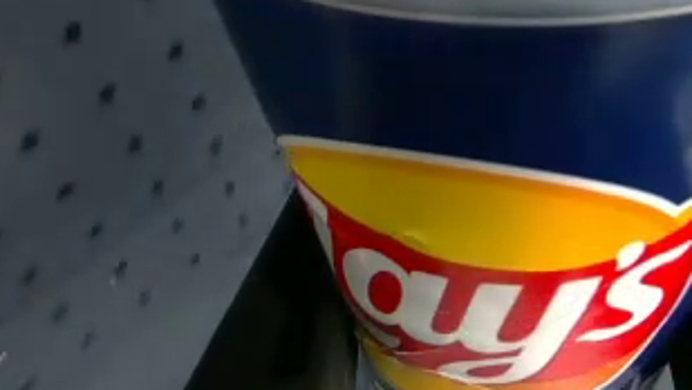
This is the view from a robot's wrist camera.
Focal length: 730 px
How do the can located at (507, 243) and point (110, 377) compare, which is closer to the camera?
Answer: The can located at (507, 243), I think.
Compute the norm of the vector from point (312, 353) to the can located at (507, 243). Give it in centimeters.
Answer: 3.0 cm or so.
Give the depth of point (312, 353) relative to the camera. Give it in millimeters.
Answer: Roughly 83 mm.
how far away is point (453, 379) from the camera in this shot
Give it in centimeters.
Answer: 8.3 cm, roughly.
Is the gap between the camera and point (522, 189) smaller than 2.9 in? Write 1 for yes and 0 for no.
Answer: 1
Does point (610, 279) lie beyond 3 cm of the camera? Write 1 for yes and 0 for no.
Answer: 1
